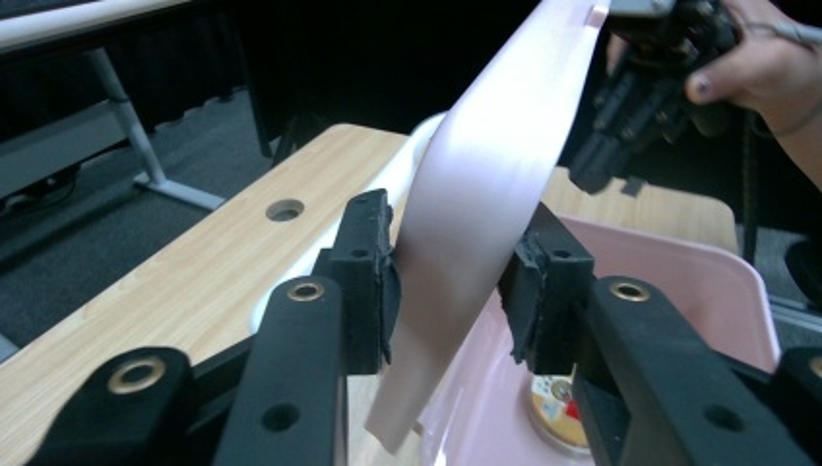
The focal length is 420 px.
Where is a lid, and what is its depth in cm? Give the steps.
Position in the image: (485, 166)
Edge pixels: (409, 196), (515, 244)
Apparent size = √((515 - 409)² + (244 - 196)²) = 116 px
Actual size ≈ 2.6 cm
Distance from the camera = focal length · actual size / apparent size = 420 · 2.6 / 116 = 9.4 cm
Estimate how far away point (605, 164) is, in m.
0.308
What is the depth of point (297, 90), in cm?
133.6
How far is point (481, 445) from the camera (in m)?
0.307
